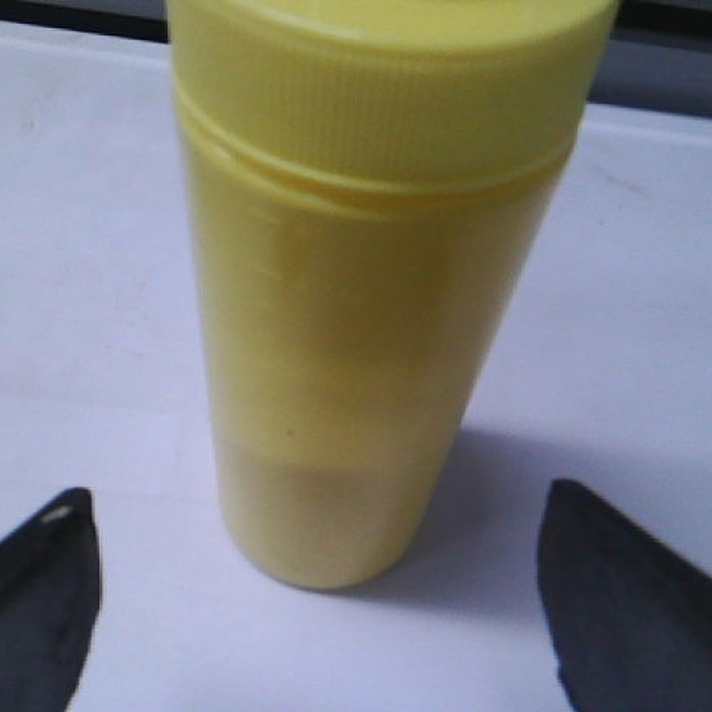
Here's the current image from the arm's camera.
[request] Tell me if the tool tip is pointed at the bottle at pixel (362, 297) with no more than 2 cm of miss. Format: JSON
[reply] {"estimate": false}
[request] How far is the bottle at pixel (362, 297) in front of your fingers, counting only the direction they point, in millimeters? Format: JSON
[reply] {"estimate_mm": 13}
